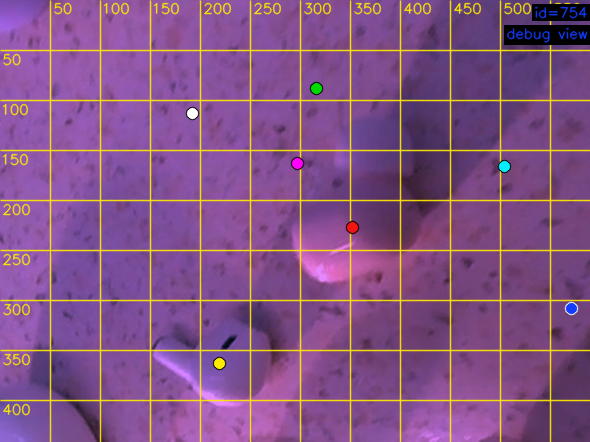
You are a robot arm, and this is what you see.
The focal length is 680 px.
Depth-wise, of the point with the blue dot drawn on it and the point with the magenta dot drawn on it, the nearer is the point with the blue dot drawn on it.
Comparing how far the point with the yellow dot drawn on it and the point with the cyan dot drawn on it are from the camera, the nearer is the point with the cyan dot drawn on it.
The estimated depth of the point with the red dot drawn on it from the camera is 10.2 cm.
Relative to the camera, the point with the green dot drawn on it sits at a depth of 11.9 cm.
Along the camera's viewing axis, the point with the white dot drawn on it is 14.0 cm out.
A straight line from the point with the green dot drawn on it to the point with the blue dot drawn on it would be 5.7 cm long.
